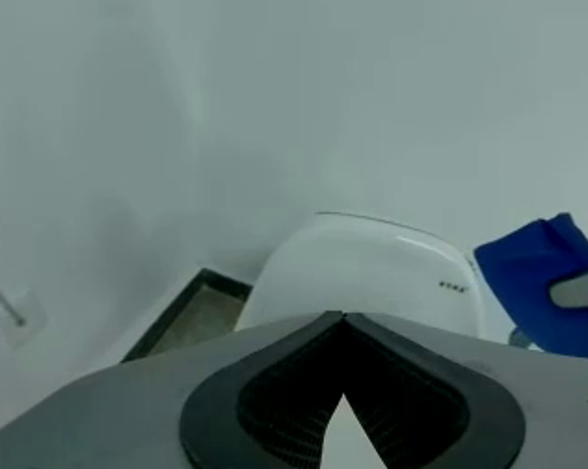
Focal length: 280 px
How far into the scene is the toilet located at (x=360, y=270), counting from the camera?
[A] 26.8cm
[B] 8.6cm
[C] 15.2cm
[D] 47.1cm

D

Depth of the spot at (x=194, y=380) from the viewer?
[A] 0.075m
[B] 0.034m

A

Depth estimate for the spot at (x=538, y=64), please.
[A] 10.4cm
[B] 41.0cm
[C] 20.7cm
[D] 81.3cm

B

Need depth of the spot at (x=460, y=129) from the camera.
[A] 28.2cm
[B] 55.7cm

B

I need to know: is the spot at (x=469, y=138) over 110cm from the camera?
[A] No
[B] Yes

A

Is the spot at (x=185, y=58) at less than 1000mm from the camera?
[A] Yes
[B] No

A

